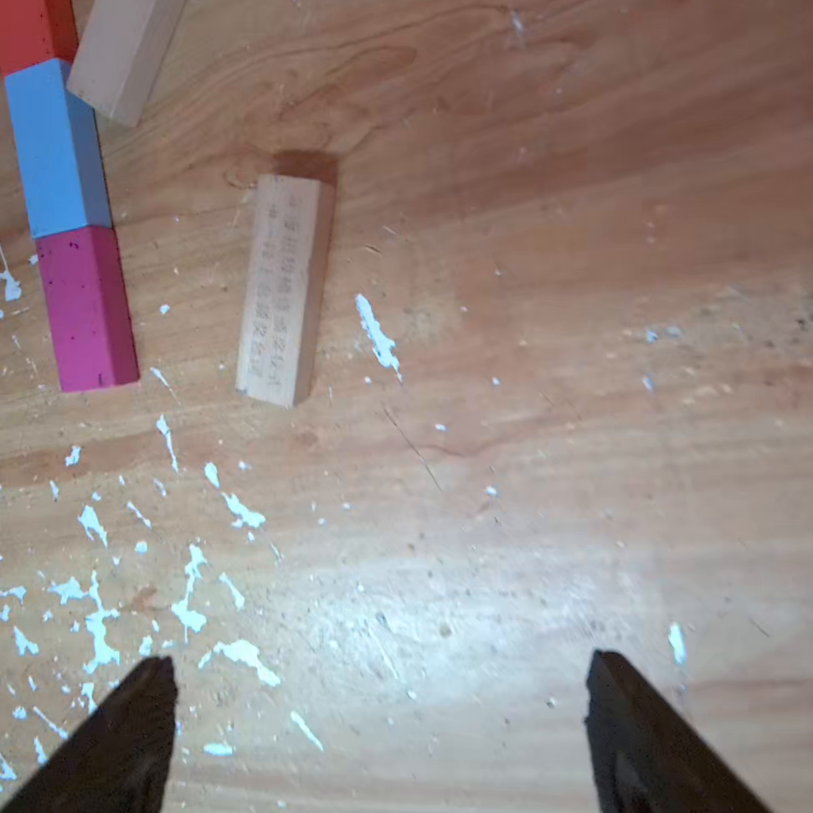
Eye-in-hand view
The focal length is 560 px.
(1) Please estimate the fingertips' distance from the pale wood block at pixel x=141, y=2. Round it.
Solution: roughly 0.22 metres
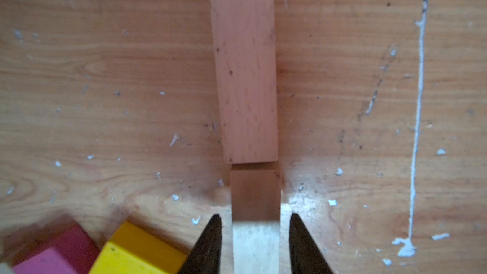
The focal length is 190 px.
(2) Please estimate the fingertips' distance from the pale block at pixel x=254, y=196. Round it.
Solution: roughly 0.02 metres
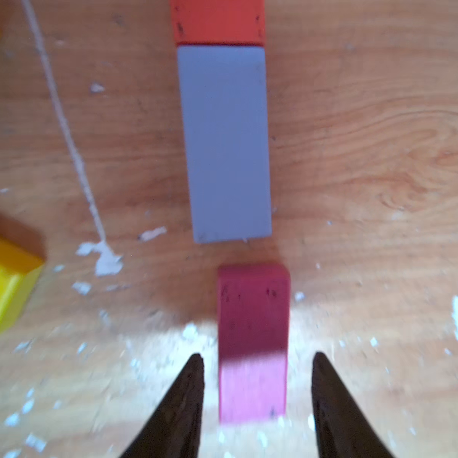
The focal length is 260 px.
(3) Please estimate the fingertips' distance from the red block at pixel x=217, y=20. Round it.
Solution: roughly 0.11 metres
